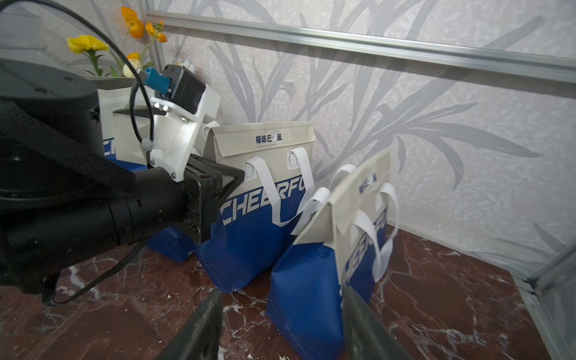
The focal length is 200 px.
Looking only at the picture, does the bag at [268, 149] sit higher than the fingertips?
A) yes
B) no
A) yes
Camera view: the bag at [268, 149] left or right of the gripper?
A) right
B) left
B) left
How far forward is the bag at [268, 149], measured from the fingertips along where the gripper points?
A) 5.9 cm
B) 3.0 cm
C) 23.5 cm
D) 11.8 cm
C) 23.5 cm
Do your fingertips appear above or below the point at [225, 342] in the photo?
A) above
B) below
A) above
